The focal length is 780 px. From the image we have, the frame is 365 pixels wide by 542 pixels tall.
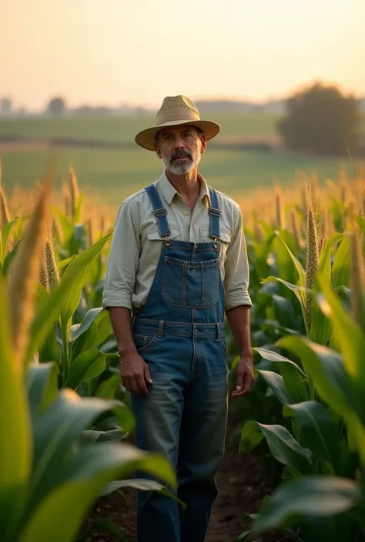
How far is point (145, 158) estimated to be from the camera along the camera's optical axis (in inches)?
1828

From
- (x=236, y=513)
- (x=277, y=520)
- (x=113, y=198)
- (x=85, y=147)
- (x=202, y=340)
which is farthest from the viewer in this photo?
(x=85, y=147)

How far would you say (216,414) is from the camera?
405cm

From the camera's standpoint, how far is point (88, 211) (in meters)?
9.64

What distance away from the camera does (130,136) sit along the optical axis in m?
52.5

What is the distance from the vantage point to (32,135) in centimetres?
4775

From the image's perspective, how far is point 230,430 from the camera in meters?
7.20

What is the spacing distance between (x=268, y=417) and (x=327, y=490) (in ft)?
12.5

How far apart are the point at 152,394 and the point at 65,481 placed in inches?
61.0

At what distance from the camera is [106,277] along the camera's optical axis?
3934 mm

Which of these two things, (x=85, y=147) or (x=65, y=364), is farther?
(x=85, y=147)

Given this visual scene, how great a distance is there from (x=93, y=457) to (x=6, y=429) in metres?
0.26

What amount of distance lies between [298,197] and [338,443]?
7.38m

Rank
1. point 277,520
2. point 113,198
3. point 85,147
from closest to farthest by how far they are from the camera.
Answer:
point 277,520 → point 113,198 → point 85,147

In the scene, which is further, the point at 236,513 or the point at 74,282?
the point at 236,513

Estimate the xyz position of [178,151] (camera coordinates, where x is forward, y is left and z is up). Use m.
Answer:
(3.95, 0.02, 0.61)

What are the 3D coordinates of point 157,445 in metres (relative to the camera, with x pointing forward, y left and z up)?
(3.77, 0.12, -0.85)

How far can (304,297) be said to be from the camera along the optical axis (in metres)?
4.06

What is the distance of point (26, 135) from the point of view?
47.2 metres

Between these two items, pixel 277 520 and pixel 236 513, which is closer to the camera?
pixel 277 520

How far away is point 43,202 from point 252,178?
38.9 m

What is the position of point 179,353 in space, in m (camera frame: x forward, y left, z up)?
(3.84, 0.01, -0.41)

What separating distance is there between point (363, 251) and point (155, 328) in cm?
135
